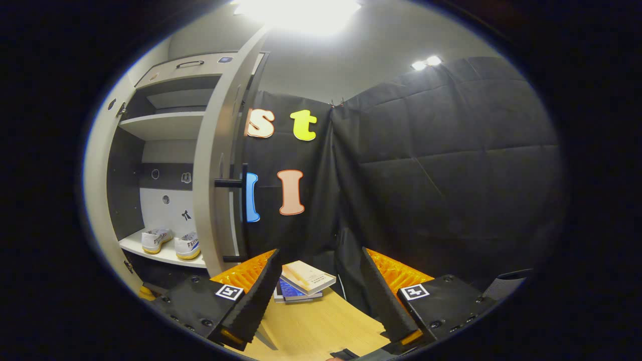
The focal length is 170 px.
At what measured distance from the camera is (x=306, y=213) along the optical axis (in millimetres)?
1068

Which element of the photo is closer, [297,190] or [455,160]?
[455,160]

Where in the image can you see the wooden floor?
(321, 321)

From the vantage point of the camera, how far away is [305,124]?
1088 millimetres

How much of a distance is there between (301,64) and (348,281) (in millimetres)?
2033

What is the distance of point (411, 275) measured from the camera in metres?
0.083

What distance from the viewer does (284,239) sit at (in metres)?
0.986

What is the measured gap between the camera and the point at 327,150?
113.3 centimetres

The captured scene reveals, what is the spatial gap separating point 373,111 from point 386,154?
12.20 inches

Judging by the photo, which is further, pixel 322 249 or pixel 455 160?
pixel 322 249

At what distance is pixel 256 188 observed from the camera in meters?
0.929

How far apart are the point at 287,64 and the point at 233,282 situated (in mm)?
1616

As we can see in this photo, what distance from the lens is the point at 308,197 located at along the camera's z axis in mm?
1077

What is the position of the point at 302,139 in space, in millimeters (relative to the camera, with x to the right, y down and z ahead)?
(-136, -355, 1078)

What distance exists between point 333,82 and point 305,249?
1590 mm

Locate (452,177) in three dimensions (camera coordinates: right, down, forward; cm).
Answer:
(45.0, -2.8, 41.9)

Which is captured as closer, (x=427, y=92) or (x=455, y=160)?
(x=455, y=160)

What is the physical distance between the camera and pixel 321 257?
3.389 feet
